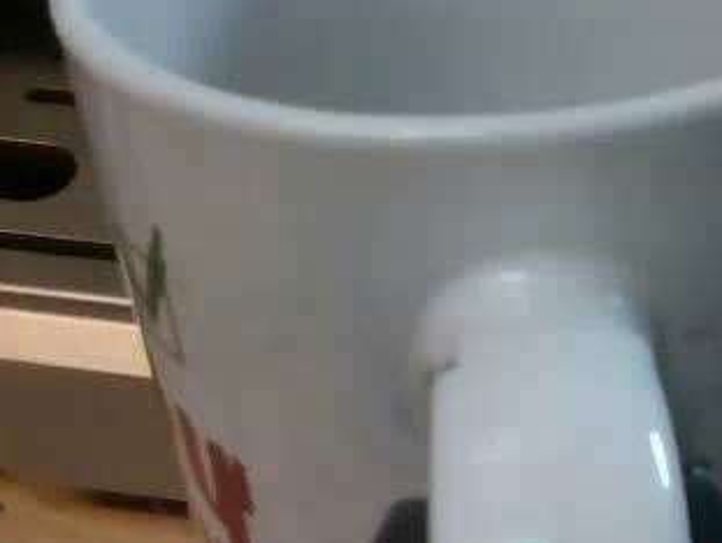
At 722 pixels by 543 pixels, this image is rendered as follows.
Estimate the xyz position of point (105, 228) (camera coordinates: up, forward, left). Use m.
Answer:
(0.010, 0.329, 0.057)

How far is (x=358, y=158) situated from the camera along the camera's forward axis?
0.334ft

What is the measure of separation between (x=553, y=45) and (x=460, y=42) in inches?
0.45

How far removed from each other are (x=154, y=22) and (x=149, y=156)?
0.116 feet

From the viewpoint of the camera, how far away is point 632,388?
9.5 centimetres

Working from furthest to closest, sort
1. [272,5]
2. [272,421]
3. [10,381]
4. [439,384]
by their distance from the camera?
[10,381]
[272,5]
[272,421]
[439,384]

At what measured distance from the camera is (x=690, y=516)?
0.094 metres

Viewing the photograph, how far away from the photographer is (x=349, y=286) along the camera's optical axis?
109 mm

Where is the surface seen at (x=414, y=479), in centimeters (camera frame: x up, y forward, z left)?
(-1.8, 12.1, -0.5)

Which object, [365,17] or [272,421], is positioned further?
[365,17]

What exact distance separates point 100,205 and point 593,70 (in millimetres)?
186

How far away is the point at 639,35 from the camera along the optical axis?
16.6cm

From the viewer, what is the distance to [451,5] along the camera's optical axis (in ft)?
0.561

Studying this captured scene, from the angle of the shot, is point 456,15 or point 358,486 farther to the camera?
point 456,15

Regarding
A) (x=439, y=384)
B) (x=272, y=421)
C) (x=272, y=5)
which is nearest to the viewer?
(x=439, y=384)

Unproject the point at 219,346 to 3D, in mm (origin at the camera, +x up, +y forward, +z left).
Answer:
(-6, 123, 12)

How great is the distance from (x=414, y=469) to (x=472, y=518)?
34mm

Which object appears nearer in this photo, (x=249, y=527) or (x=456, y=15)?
(x=249, y=527)

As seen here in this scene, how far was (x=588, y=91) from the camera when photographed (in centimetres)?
17.2

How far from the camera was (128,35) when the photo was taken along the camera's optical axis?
0.140 m

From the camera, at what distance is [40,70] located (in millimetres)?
372

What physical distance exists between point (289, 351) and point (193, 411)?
21 mm
